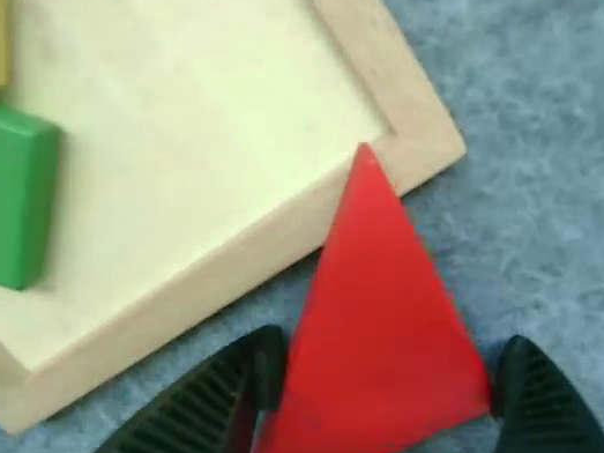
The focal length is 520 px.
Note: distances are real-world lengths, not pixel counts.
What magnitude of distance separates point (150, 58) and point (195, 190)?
2.6 cm

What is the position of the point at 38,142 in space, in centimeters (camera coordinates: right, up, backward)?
(-4.8, 1.5, -9.8)

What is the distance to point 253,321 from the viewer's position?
0.384ft

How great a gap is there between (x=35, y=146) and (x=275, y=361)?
6.1 cm

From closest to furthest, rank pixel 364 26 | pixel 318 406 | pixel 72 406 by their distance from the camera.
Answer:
1. pixel 364 26
2. pixel 318 406
3. pixel 72 406

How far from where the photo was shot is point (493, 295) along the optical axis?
0.110 metres

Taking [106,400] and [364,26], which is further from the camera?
[106,400]

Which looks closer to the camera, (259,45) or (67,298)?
(259,45)

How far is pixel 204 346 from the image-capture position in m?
0.120

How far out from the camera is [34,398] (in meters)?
0.118

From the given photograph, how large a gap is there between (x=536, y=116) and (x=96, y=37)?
0.082m

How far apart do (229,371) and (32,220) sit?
0.159 feet

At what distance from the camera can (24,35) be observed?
0.323 feet

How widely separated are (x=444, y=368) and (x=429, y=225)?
29 millimetres

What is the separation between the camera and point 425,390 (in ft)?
0.346

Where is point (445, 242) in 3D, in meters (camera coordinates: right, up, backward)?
(0.030, -0.003, -0.107)

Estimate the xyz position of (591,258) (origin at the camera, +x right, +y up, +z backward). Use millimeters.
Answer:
(59, -6, -105)

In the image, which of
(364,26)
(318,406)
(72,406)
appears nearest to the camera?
(364,26)

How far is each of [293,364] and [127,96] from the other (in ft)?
0.200

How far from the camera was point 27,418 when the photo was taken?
120 mm

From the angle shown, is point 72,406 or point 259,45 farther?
point 72,406

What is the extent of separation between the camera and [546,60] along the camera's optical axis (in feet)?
0.308

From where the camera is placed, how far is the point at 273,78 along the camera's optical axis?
97 mm
